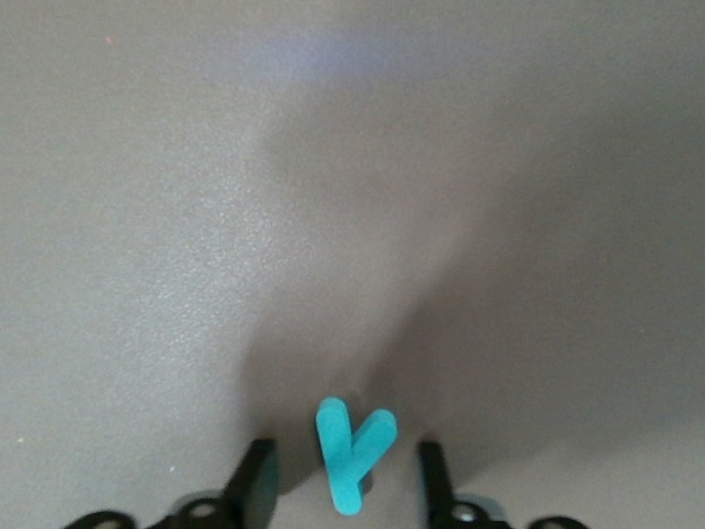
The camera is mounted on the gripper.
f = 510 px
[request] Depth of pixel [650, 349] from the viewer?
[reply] 14.1 cm
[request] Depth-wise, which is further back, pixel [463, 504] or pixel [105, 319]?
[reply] pixel [105, 319]
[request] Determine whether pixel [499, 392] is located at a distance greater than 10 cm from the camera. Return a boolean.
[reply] true
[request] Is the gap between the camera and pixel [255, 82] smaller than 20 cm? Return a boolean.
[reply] true
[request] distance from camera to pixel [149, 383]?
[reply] 15.5 cm
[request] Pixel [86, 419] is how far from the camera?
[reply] 15.9 cm
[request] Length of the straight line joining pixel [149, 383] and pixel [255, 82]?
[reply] 9.3 cm
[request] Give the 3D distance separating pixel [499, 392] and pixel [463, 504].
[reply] 4.2 cm
